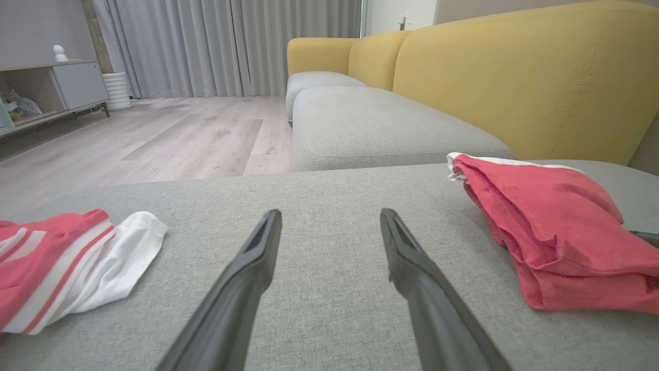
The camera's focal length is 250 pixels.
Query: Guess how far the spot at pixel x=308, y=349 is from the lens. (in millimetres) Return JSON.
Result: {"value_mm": 151}
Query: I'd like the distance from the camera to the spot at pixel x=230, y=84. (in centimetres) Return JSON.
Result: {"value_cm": 328.1}
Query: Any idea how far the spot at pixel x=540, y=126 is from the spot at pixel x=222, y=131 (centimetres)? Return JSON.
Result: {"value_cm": 188.4}
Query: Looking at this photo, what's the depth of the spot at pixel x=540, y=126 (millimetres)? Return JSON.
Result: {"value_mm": 617}
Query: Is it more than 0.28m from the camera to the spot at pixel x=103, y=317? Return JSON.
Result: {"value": false}
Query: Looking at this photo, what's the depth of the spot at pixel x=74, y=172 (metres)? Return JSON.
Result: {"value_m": 1.251}
